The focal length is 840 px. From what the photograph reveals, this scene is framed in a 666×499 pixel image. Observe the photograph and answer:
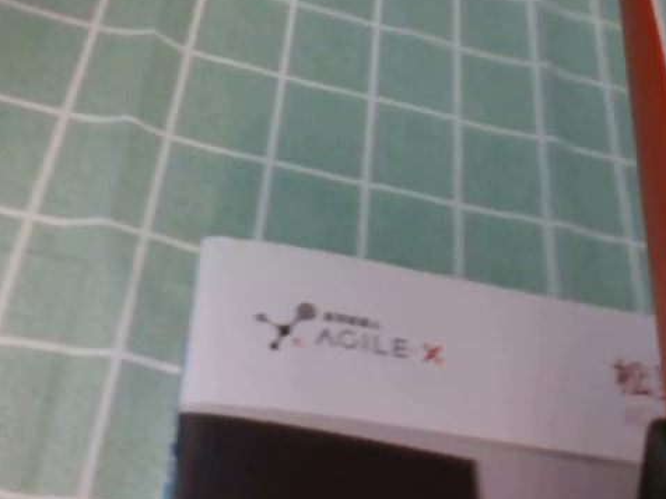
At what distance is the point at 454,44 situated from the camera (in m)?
0.39

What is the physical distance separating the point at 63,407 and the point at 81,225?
66mm

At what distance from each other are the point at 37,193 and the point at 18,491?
104mm

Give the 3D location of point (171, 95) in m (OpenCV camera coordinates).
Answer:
(-0.063, -0.060, 0.334)

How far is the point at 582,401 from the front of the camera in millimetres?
264

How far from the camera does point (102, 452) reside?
25.2 centimetres

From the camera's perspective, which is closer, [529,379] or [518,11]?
[529,379]

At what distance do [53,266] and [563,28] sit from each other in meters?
0.26

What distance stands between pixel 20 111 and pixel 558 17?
254 millimetres

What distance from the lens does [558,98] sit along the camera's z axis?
1.237 feet

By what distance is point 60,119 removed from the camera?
12.49 inches

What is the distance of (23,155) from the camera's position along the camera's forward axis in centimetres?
30.5

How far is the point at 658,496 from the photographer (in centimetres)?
10.5

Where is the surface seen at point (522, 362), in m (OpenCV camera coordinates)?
(0.060, 0.036, 0.268)

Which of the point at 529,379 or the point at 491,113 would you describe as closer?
the point at 529,379

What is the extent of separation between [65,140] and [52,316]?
0.240ft

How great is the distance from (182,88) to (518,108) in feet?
0.47

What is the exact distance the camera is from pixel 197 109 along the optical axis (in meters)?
0.33

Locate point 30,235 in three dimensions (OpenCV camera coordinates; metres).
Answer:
(-0.100, -0.005, 0.287)

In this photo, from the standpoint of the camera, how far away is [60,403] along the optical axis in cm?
25.7

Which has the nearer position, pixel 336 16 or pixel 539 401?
pixel 539 401
